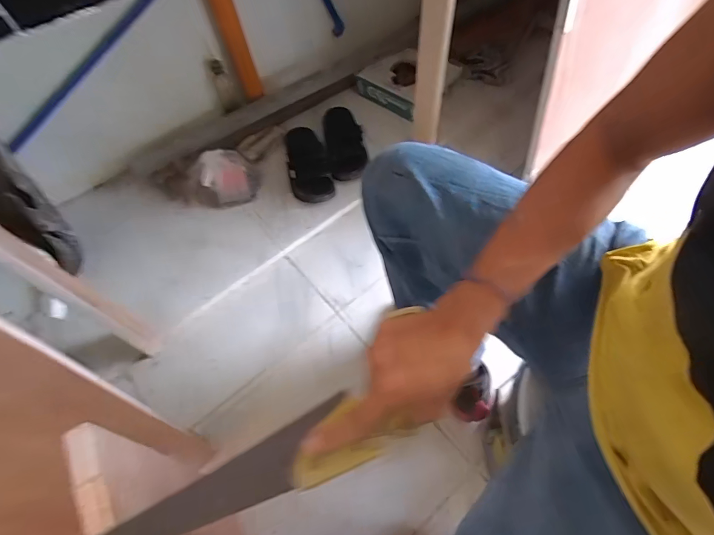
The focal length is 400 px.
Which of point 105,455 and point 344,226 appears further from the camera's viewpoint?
point 344,226

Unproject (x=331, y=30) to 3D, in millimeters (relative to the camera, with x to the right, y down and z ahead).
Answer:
(-70, -655, 1074)

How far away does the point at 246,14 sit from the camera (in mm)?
882

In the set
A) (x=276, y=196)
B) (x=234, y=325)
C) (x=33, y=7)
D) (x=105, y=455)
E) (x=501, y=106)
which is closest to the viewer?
(x=33, y=7)

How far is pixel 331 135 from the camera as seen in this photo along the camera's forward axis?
1.021m

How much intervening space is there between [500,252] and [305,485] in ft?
0.862

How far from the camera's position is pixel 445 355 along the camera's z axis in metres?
0.342

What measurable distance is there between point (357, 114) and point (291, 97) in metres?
0.178

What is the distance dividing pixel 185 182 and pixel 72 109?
0.268 meters

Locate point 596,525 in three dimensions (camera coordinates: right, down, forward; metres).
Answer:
(0.181, 0.194, 0.302)

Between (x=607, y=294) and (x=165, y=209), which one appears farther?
(x=165, y=209)

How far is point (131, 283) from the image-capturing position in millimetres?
869

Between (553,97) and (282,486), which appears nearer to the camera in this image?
(282,486)

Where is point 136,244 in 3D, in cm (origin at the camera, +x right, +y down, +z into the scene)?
(-49.8, -5.4, 93.2)

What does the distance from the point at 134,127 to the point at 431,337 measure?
3.246 feet

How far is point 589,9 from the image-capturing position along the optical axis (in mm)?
644

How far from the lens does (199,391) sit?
2.692 ft

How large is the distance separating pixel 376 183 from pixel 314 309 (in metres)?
0.436

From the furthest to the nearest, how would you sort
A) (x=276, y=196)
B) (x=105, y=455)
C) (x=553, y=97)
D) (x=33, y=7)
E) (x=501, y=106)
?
(x=501, y=106) > (x=276, y=196) > (x=553, y=97) > (x=105, y=455) > (x=33, y=7)

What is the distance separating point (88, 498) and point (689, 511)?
0.419m

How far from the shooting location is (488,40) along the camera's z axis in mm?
1105

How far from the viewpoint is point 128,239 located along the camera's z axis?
3.080ft

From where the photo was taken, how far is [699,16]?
0.262m
